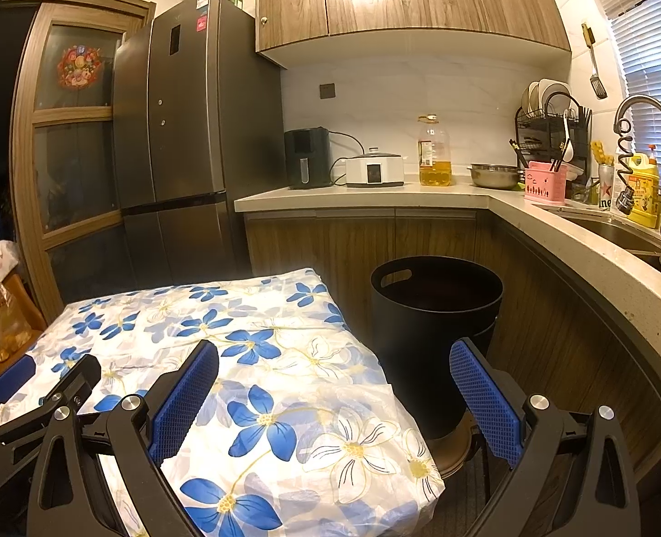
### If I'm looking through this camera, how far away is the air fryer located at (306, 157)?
127.6 cm

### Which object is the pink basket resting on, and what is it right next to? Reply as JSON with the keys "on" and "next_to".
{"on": "countertop", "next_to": "sink"}

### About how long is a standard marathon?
A standard marathon is about 42.2 kilometres long.

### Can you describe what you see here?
I see a kitchen with a tall dark fridge, wooden cabinets and a pale countertop holding small appliances and dishes, with a flower-patterned cloth and a black bin in front of my gripper jaws.

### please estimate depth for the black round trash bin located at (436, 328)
34.8 cm

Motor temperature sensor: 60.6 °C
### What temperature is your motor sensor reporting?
60.6 °C

